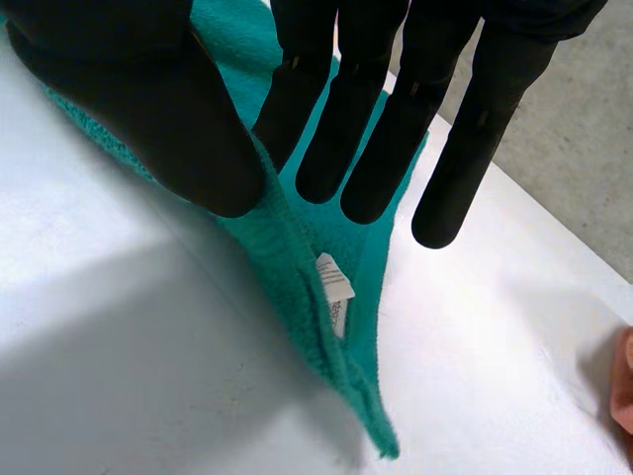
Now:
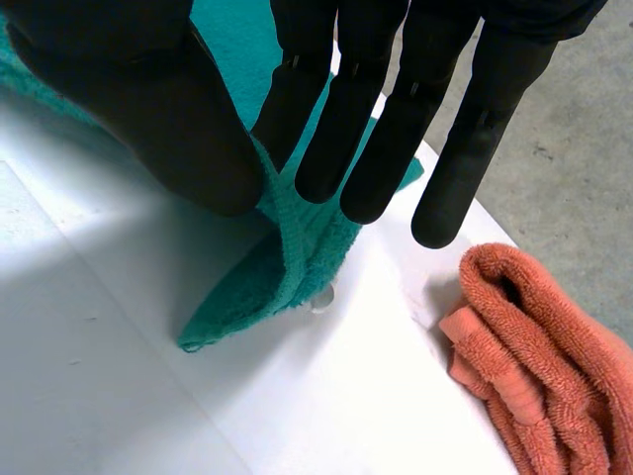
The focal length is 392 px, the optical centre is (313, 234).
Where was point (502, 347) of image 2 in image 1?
out of view
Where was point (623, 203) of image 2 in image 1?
out of view
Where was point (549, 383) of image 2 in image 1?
out of view
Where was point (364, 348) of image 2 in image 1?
[547, 451]
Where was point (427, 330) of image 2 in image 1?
[595, 418]
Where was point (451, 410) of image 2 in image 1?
out of view
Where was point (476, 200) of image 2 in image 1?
[584, 244]
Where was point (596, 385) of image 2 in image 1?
out of view
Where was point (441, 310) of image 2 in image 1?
[602, 391]
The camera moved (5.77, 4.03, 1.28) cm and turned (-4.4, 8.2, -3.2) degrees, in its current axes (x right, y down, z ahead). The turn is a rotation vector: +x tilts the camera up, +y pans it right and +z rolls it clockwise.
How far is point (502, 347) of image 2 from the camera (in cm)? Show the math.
Match in image 1: out of view, so can't triangulate
Depth ≈ 23.3 cm
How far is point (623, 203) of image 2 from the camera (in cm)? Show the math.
Match in image 1: out of view, so can't triangulate
Depth ≈ 52.0 cm
